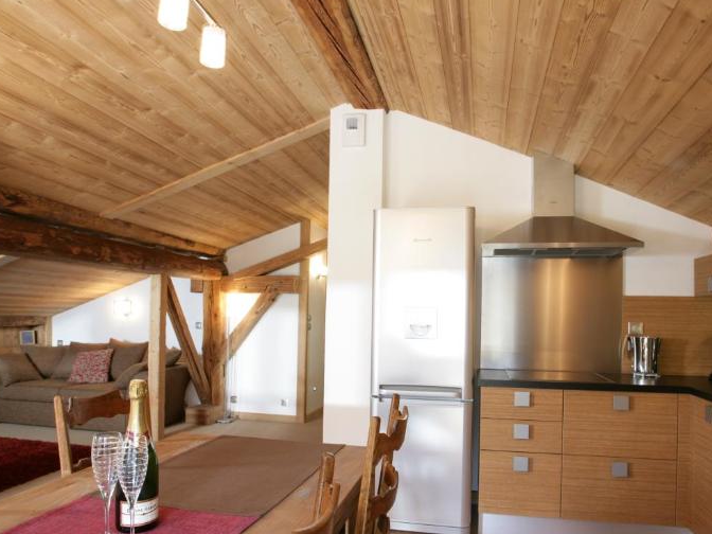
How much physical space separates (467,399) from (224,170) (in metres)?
2.74

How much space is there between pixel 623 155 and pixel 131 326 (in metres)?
6.45

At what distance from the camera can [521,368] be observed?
3.45 meters

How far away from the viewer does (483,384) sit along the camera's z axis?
114 inches

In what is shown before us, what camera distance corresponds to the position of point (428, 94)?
3202 mm

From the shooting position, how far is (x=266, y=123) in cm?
398

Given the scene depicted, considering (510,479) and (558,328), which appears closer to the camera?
(510,479)

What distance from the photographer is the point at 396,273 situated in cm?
308

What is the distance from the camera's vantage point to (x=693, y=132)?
232 cm

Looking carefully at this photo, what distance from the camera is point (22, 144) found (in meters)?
3.33

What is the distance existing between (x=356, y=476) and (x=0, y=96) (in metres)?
2.76

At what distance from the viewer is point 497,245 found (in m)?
3.12

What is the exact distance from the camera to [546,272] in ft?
11.4

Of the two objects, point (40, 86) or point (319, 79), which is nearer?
point (40, 86)

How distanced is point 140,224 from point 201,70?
237cm

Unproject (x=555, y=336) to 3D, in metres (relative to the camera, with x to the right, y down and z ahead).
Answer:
(1.33, 0.46, 3.43)

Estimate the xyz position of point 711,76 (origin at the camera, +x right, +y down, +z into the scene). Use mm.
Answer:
(1291, -686, 1911)

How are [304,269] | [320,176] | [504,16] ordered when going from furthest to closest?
[304,269]
[320,176]
[504,16]

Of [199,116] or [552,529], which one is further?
[199,116]

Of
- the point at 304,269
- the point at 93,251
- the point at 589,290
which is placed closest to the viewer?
the point at 589,290

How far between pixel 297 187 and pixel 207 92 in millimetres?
2159

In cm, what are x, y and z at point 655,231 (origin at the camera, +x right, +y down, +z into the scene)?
(193, -22, 334)

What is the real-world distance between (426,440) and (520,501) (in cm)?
62
